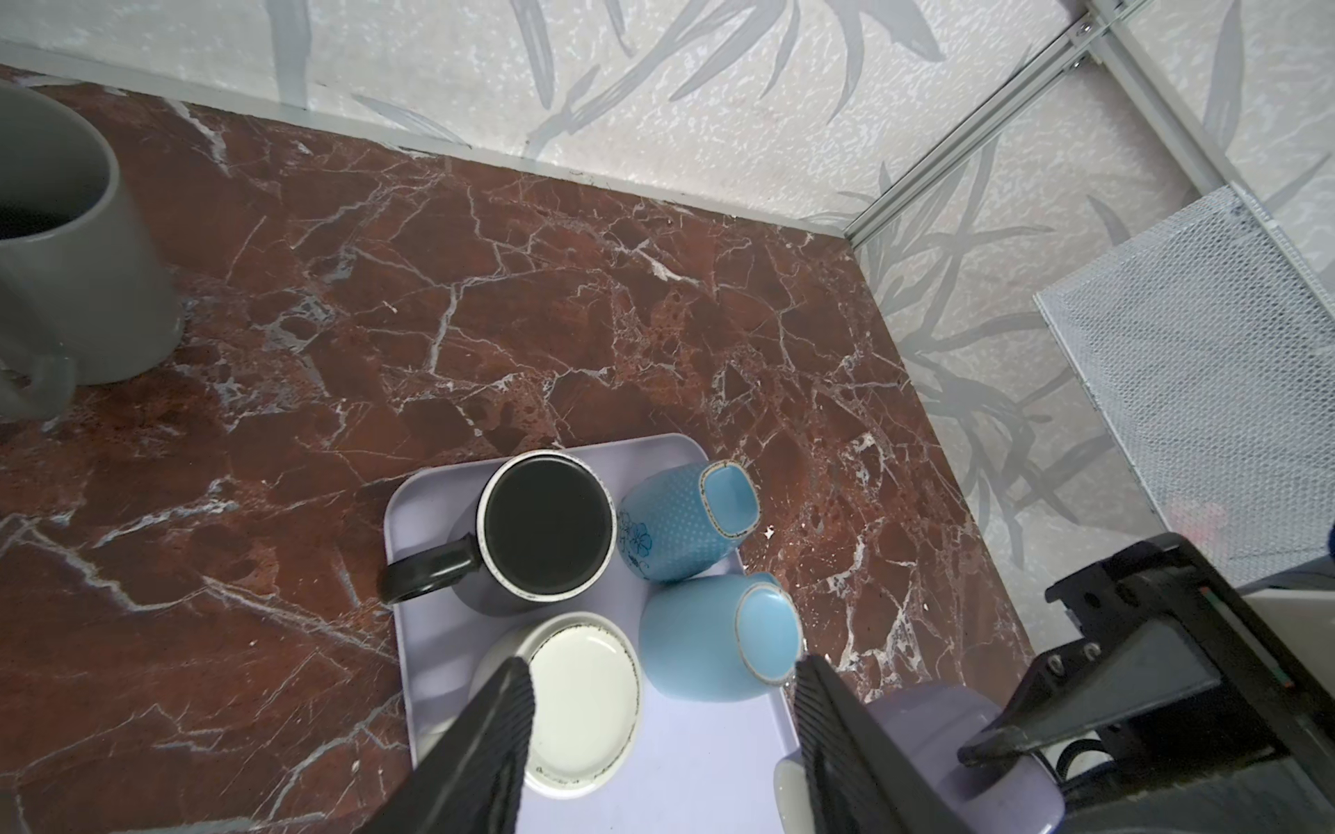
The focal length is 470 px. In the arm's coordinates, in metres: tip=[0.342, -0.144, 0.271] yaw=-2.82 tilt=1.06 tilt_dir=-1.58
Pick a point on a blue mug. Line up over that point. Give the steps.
Blue mug: pixel (688, 513)
Where the gripper would land: (452, 695)
Gap right in the picture ~ 0.117 m
Gap up in the picture ~ 0.099 m
Picture right, in the arm's axes = (cos(yaw), sin(yaw)) = (cos(-2.82), sin(-2.82)) = (-0.949, -0.316)
Picture up, in the arm's axes = (-sin(yaw), cos(yaw)) = (0.316, -0.949)
Move = gap right * picture right + gap up * picture up = 0.117 * (-0.949, -0.316) + 0.099 * (0.316, -0.949) = (-0.080, -0.131) m
New position = tip + move = (0.342, -0.144) + (-0.080, -0.131) = (0.262, -0.275) m
Length of the move = sqrt((-0.080)**2 + (-0.131)**2) = 0.153 m
Lined up to begin with (within 0.02 m)? 0.153 >= 0.02, so no
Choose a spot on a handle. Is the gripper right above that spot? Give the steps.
Handle: pixel (433, 568)
Where the gripper would land: (452, 695)
Gap right in the picture ~ -0.031 m
Gap up in the picture ~ 0.052 m
Picture right, in the arm's axes = (cos(yaw), sin(yaw)) = (cos(-2.82), sin(-2.82)) = (-0.949, -0.316)
Picture up, in the arm's axes = (-sin(yaw), cos(yaw)) = (0.316, -0.949)
Move = gap right * picture right + gap up * picture up = -0.031 * (-0.949, -0.316) + 0.052 * (0.316, -0.949) = (0.046, -0.040) m
New position = tip + move = (0.342, -0.144) + (0.046, -0.040) = (0.388, -0.184) m
Length of the move = sqrt(0.046**2 + (-0.040)**2) = 0.061 m
Lined up (within 0.02 m)? 0.061 >= 0.02, so no
